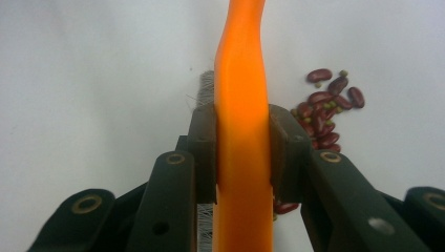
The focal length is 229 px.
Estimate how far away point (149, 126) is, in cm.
16.3
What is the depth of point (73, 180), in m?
0.159
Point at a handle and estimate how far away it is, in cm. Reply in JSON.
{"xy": [244, 79], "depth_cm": 8.0}
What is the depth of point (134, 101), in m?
0.168
